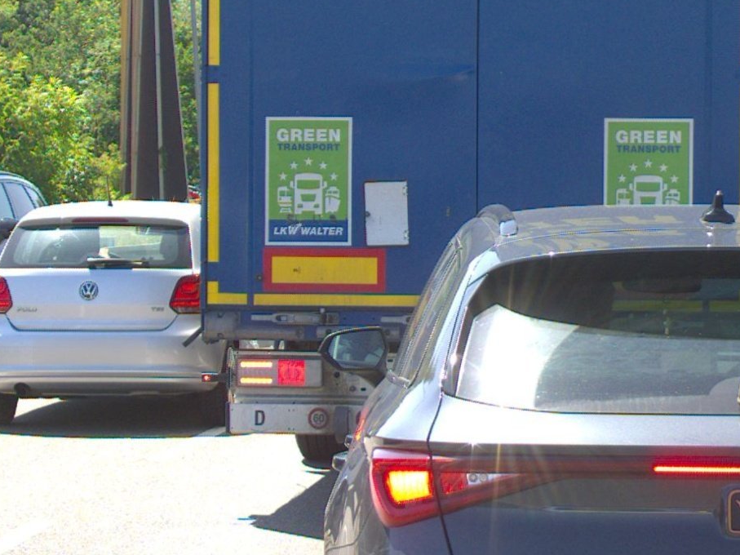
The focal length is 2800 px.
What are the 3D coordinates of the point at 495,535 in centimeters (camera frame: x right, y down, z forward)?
(25, 50, 547)

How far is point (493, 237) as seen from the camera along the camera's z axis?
6.50 meters

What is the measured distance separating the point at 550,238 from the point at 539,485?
1.19 m

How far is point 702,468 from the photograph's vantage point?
533 centimetres

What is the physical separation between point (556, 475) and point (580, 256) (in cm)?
80

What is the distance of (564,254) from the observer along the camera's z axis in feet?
19.2

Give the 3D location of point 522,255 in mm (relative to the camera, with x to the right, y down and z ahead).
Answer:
(322, -47, 5898)

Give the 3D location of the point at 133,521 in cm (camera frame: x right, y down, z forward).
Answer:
(-108, 110, 1274)

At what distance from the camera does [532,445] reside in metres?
5.50

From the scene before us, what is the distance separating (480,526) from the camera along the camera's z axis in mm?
5477

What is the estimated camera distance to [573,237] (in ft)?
20.8

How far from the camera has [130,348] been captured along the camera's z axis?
56.6ft

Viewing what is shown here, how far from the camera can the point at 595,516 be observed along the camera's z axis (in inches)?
211

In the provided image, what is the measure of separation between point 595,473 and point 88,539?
7.14 m

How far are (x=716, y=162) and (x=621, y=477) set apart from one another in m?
7.30

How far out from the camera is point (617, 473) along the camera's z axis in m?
5.34
